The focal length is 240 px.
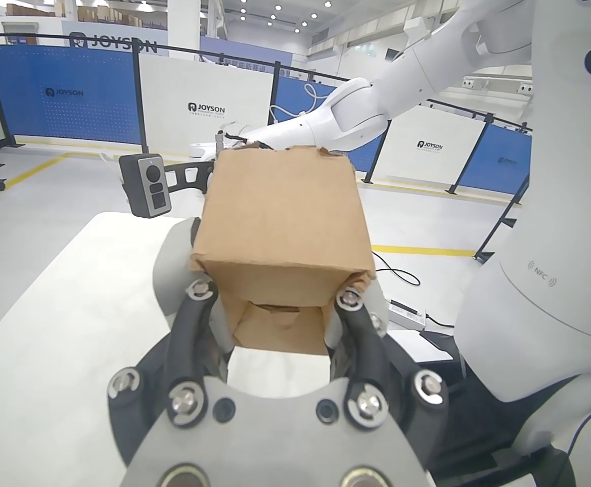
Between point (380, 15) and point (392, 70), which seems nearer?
point (392, 70)

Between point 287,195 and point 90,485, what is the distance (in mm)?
342

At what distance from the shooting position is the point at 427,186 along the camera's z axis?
3787mm

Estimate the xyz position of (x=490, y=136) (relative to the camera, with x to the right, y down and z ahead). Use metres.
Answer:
(2.650, -1.448, 3.286)

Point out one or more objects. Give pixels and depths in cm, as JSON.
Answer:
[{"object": "carton", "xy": [280, 221], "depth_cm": 10.0}, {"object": "pale worktop", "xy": [44, 323], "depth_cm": 32.2}]

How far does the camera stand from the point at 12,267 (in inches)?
41.56

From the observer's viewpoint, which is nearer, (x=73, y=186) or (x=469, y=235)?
(x=73, y=186)

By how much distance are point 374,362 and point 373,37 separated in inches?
304.54

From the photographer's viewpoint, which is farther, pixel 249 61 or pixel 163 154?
pixel 163 154

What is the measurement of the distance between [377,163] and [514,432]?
335.0cm

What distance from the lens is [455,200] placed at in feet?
11.358

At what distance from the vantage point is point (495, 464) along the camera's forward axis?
21.54 inches

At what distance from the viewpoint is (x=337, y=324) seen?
3.60 inches

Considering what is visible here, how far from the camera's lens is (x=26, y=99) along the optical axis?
211.5cm

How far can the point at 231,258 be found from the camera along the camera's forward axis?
0.090 metres

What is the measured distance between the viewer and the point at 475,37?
13.04 inches

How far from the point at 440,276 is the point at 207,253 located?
80.91 inches

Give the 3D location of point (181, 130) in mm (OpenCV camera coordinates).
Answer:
(-1312, -1308, 2648)
